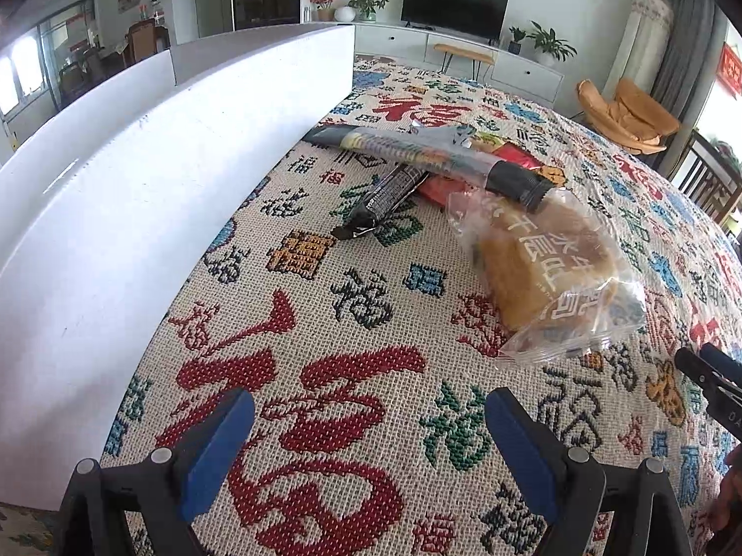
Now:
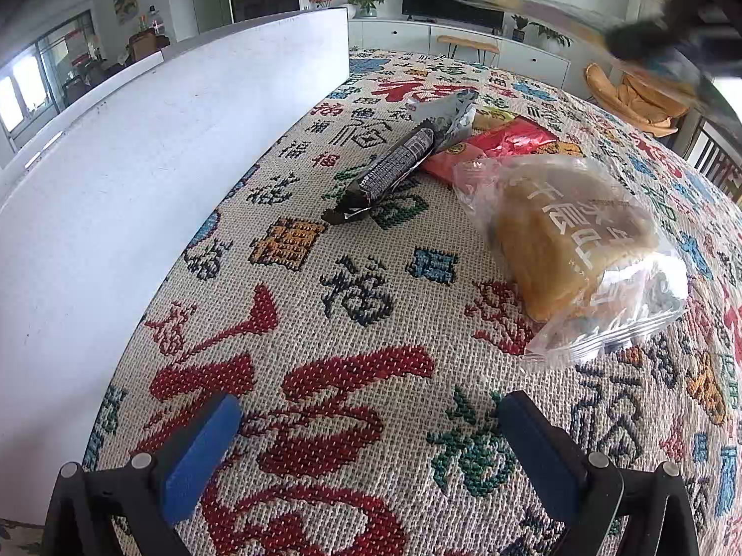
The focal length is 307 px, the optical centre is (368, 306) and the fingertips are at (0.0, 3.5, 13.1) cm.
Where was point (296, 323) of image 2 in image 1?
[311, 324]
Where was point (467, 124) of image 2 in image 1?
[461, 154]
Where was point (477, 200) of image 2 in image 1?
[465, 226]
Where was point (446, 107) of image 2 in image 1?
[444, 136]
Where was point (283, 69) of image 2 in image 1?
[295, 87]
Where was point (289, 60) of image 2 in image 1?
[301, 79]
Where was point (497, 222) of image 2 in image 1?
[481, 246]
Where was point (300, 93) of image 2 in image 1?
[306, 108]
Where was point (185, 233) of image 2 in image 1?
[205, 240]
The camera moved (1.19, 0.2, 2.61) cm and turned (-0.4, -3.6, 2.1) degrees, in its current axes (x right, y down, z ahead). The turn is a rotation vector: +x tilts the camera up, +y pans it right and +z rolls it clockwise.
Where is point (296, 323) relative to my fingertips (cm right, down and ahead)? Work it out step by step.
In image 1: (311, 324)
Lens distortion: small
Without the rotation = (311, 324) rotated by (0.4, 3.6, -2.1) degrees = (331, 323)
Shift in x = 331 - 296 = 35 px
Pixels from centre = 331 - 368 = -37 px
Depth = (focal length × move right - pixels from centre × move ahead) / shift = (307 × 1.19 - (-37) × 2.61) / 35 = (365.33 - (-96.57)) / 35 = 461.9 / 35 = 13.2 cm
Right of the camera = (x - centre x) × depth / focal length = (296 - 368) × 13.2 / 307 = -3.1 cm
Down from the camera = (y - centre y) × depth / focal length = (323 - 306) × 13.2 / 307 = 0.7 cm
From the fingertips = (right, down, depth) - fingertips = (-3.1, 0.7, 13.2) - (0.0, 3.5, 13.1) = (-3.1, -2.8, 0.1) cm
Between the fingers? no
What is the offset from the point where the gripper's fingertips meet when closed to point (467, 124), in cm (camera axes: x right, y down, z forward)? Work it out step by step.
In image 1: (461, 154)
Lens distortion: too large to triangulate
Depth ≈ 18.0 cm
Right of the camera ≈ 7.0 cm
Down from the camera ≈ -12.8 cm
From the fingertips = (right, down, depth) - fingertips = (7.0, -12.8, 18.0) - (0.0, 3.5, 13.1) = (7.0, -16.3, 4.9) cm
Between the fingers? no
